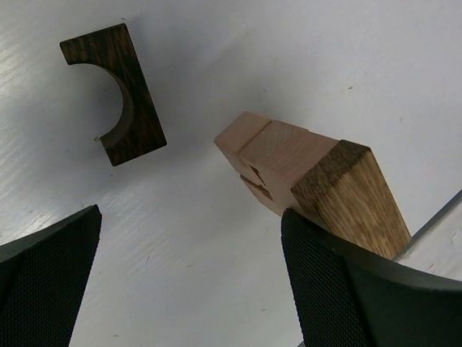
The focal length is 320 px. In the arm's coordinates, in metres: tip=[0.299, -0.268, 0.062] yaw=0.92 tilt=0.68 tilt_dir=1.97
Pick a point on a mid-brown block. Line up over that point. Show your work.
Mid-brown block: pixel (250, 123)
Spot straight below the gripper: (159, 177)
Error right in the picture: about 0.052 m
Error up in the picture: about 0.034 m
Picture right, in the arm's axes = (cos(yaw), sin(yaw)) = (cos(0.92), sin(0.92)) = (0.606, 0.796)
Picture up, in the arm's axes = (-sin(yaw), cos(yaw)) = (-0.796, 0.606)
Move = error right * picture right + error up * picture up = 0.052 * (0.606, 0.796) + 0.034 * (-0.796, 0.606) = (0.004, 0.062) m
Target = tip + move = (0.299, -0.268) + (0.004, 0.062) = (0.303, -0.206) m
Distance to move = sqrt(0.004^2 + 0.062^2) = 0.062 m
Already lined up (within 0.02 m)? 0.062 >= 0.02, so no
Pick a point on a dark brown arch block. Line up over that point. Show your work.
Dark brown arch block: pixel (108, 49)
Spot straight below the gripper: (159, 177)
Error right in the picture: about -0.029 m
Error up in the picture: about 0.072 m
Picture right, in the arm's axes = (cos(yaw), sin(yaw)) = (cos(0.92), sin(0.92)) = (0.606, 0.796)
Picture up, in the arm's axes = (-sin(yaw), cos(yaw)) = (-0.796, 0.606)
Move = error right * picture right + error up * picture up = -0.029 * (0.606, 0.796) + 0.072 * (-0.796, 0.606) = (-0.075, 0.021) m
Target = tip + move = (0.299, -0.268) + (-0.075, 0.021) = (0.224, -0.247) m
Distance to move = sqrt((-0.075)^2 + 0.021^2) = 0.078 m
Already lined up (within 0.02 m)? 0.078 >= 0.02, so no
